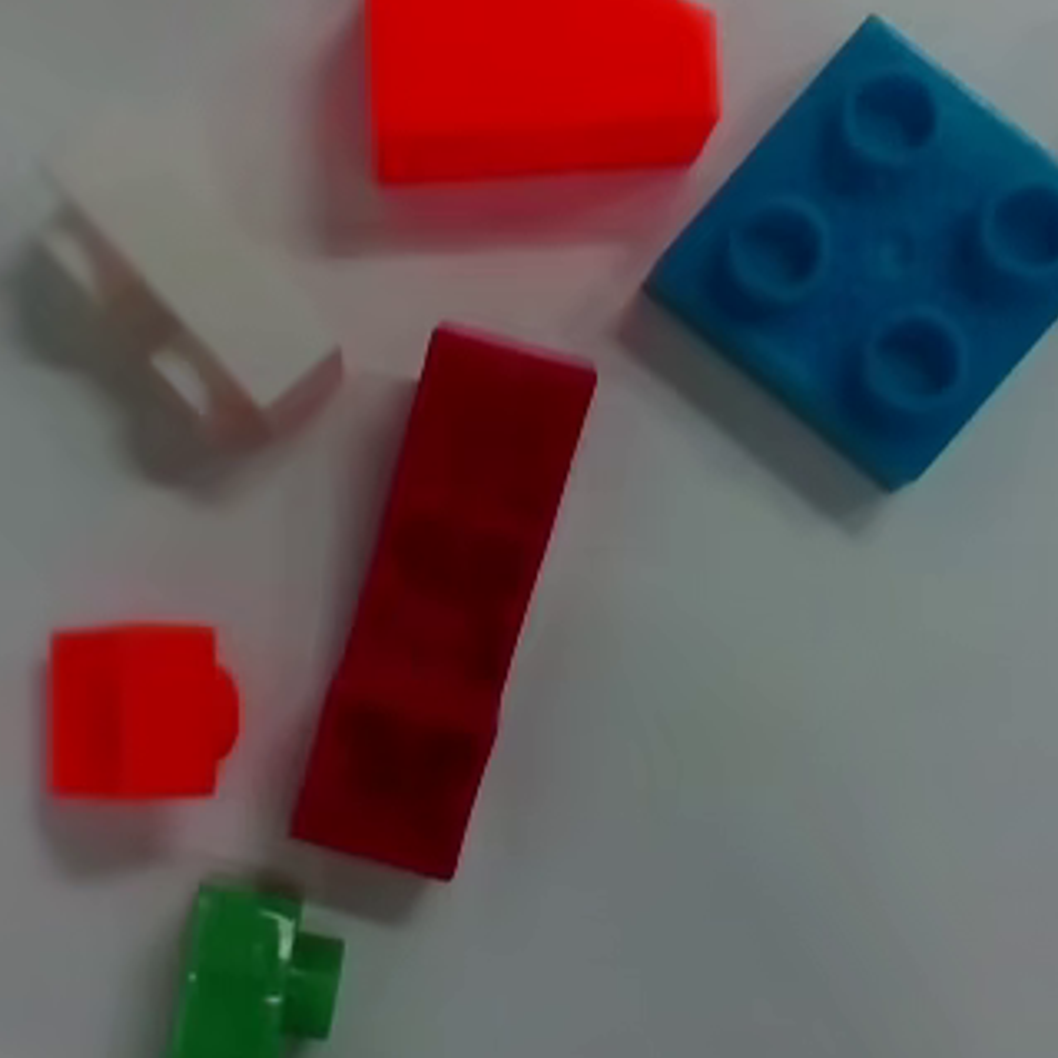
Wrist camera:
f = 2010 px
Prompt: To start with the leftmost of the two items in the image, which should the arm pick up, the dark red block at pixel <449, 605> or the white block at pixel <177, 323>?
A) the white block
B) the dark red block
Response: A) the white block

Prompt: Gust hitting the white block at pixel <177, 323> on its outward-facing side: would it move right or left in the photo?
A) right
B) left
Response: A) right

